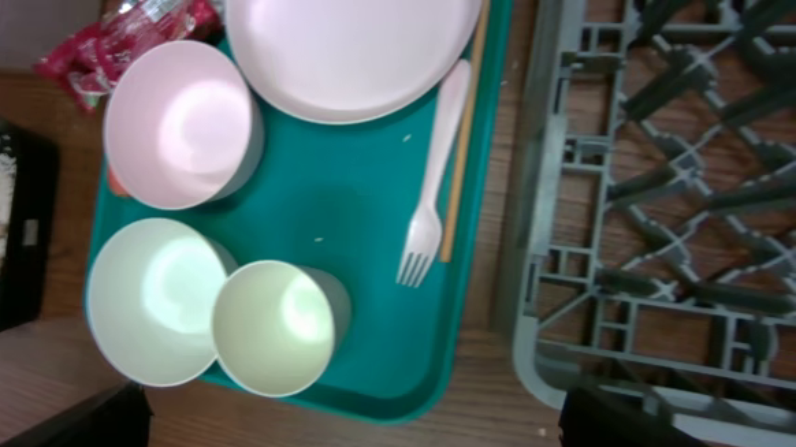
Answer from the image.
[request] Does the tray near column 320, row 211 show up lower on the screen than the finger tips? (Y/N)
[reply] N.
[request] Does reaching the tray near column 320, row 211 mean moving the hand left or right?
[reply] Left, no doubt.
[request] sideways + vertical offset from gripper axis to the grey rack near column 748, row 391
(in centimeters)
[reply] Shift 22.4cm right and 11.0cm down.
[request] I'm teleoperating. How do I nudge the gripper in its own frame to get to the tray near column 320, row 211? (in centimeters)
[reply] The gripper should go 2.7cm left, 4.5cm down and 24.2cm forward.
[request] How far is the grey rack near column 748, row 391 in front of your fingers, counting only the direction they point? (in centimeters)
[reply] About 12.4cm.
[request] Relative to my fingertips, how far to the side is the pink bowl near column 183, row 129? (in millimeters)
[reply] Just about 140mm left.
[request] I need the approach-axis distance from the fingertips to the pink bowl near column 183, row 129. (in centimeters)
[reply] 29.3cm from the fingertips.
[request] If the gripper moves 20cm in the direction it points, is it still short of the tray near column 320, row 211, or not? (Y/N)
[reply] Y
